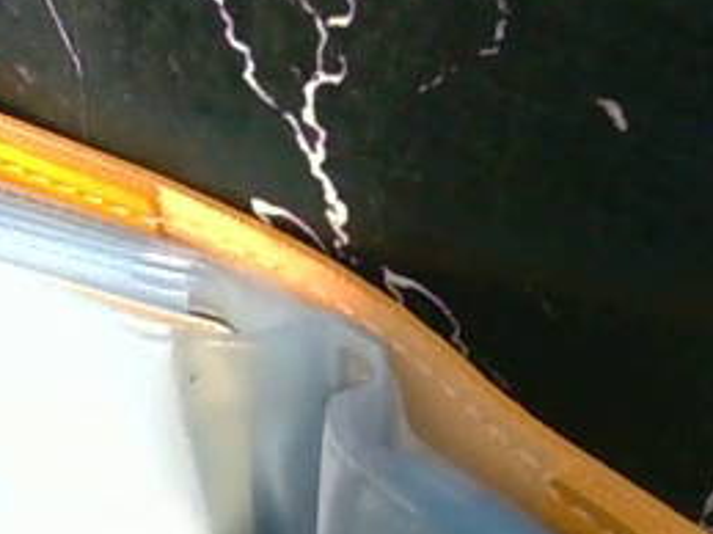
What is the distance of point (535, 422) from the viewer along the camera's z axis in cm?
9.7

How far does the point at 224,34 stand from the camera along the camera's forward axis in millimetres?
94

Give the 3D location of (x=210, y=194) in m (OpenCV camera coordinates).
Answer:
(-0.013, -0.006, 0.107)

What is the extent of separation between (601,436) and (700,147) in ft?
0.099

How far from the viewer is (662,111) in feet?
0.258

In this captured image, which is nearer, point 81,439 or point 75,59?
point 75,59

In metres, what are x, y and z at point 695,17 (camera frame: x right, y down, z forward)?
(0.019, -0.014, 0.074)

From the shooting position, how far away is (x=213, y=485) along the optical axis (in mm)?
126

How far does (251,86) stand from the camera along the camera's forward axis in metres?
0.096

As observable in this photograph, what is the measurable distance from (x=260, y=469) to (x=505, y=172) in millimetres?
47

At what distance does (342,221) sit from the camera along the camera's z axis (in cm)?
10.0

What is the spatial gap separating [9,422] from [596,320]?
0.070 meters

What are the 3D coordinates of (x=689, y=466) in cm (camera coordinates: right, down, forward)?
(2.7, 1.6, 9.7)

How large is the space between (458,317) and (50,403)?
1.98 inches

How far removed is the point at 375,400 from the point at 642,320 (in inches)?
0.95

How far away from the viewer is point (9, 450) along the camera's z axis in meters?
0.136

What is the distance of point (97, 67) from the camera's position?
0.341ft

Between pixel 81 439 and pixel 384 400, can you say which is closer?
pixel 384 400

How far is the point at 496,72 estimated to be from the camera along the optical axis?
8.3cm
